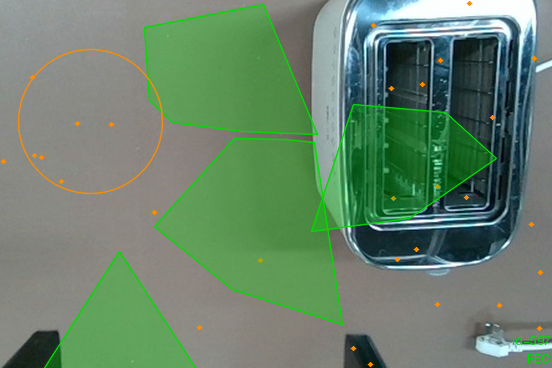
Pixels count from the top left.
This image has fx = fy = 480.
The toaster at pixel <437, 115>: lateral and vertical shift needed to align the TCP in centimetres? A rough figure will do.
Right 17 cm and up 8 cm.

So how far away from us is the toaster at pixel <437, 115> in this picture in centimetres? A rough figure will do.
38 cm.

